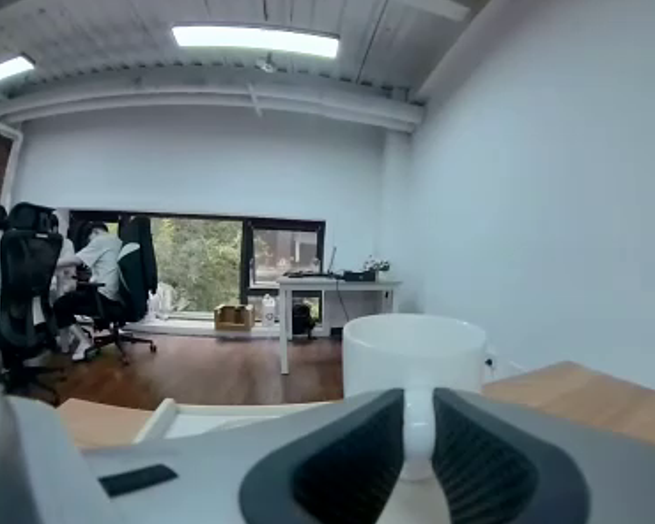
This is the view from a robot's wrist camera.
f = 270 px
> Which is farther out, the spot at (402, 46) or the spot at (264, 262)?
spot at (264, 262)
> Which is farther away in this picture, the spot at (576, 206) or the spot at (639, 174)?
spot at (576, 206)
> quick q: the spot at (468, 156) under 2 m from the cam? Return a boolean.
true
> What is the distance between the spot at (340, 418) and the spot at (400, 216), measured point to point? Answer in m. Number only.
2.98
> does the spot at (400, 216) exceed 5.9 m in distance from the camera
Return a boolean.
false
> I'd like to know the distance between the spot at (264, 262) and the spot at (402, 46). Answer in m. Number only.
2.84
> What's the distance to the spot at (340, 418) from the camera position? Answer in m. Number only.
0.08
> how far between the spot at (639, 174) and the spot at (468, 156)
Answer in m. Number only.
1.19
